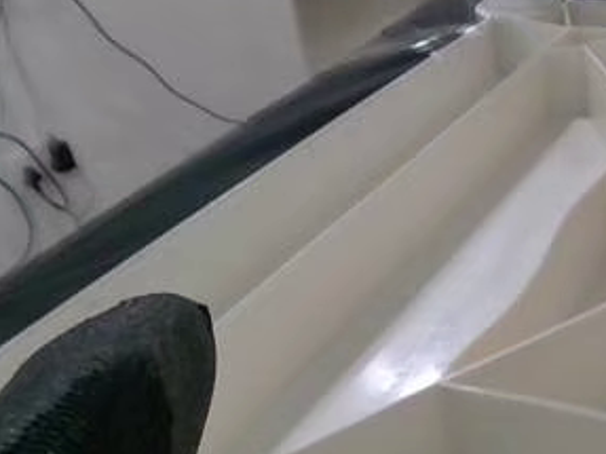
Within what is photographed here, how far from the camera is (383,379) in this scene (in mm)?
234

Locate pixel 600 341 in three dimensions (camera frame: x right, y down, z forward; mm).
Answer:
(73, 28, 202)

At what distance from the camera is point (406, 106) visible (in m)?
0.365

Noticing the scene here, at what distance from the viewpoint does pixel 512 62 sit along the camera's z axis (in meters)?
0.416

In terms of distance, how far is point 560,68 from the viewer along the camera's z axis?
39.2 centimetres

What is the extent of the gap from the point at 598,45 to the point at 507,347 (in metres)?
0.227

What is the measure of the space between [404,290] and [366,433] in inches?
3.62

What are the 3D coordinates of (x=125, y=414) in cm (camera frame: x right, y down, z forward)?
(-1.6, 1.7, 8.2)

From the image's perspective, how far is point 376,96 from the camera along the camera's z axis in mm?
359

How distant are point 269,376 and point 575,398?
0.275ft

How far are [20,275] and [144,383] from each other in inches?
9.61

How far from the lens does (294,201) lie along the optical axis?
307mm

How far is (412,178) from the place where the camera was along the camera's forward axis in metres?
0.313

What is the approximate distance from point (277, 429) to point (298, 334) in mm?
36

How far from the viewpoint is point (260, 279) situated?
0.280m

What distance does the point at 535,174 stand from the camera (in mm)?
333

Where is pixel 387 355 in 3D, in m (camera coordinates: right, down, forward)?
(0.024, 0.037, 0.244)
